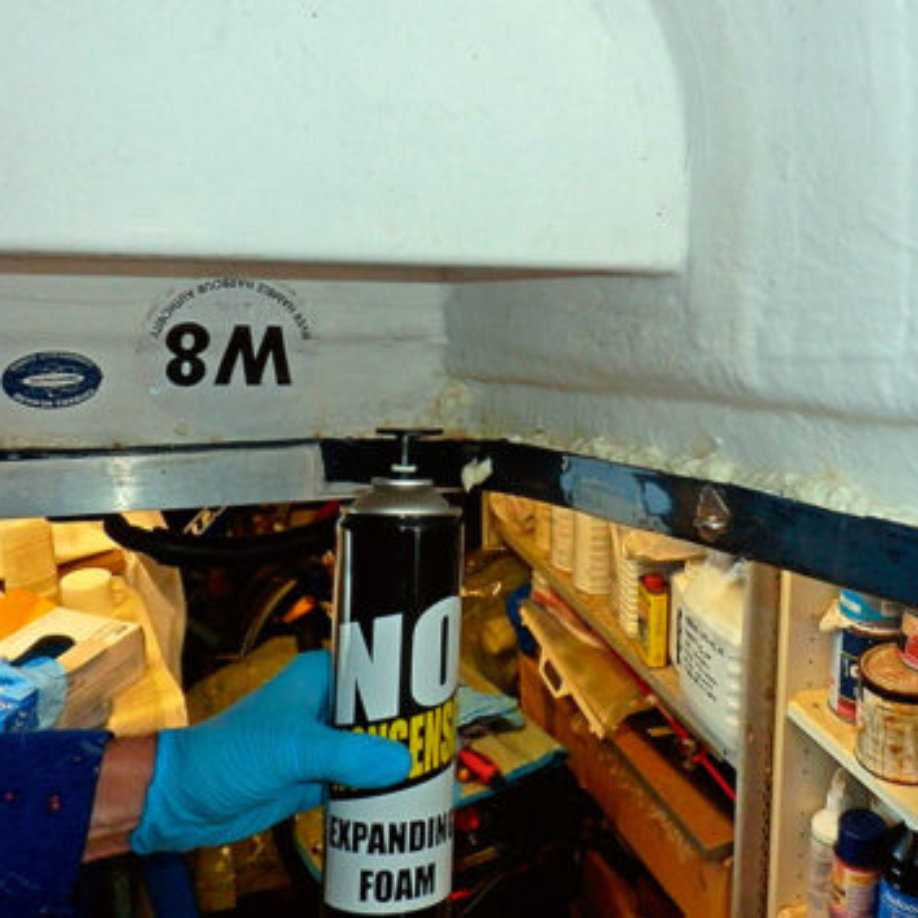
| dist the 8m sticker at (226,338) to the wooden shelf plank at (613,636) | 74 centimetres |
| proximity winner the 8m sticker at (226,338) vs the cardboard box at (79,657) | the 8m sticker |
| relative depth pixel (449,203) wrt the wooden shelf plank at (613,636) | -81 centimetres |
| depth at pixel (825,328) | 45 centimetres |
